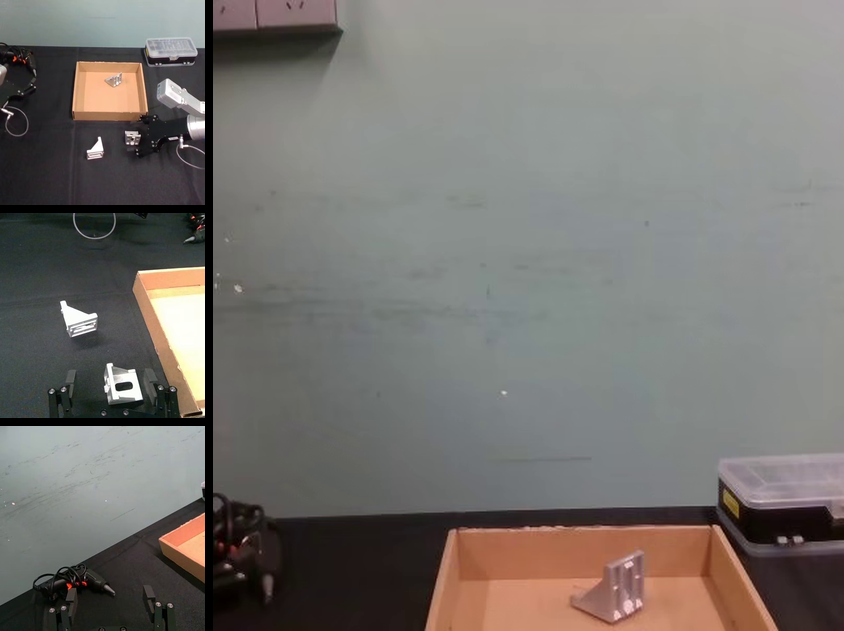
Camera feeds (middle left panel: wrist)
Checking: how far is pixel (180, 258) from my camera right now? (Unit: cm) 36.5
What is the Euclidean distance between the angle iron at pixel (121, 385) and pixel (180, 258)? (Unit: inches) 11.9
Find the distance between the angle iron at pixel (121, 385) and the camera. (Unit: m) 0.199
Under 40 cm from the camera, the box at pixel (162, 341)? yes
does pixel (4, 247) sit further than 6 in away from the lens yes
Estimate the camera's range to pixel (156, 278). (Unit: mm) 279
